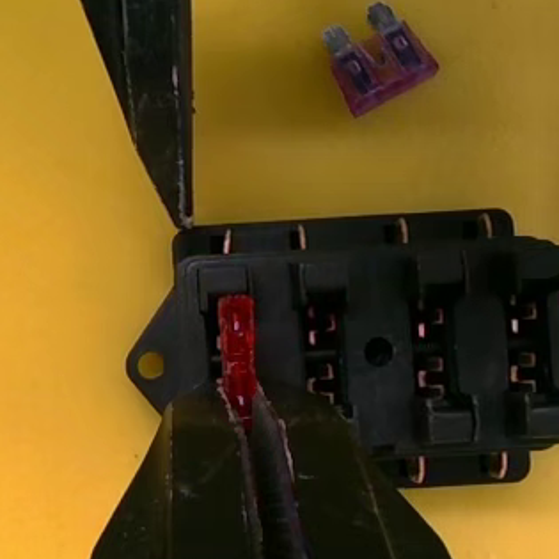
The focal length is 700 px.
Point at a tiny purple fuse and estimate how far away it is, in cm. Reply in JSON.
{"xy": [380, 68], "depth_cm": 13.7}
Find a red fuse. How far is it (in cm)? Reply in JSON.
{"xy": [235, 307], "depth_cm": 10.9}
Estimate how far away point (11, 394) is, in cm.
13.7
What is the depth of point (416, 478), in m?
0.124
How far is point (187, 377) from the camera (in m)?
0.116
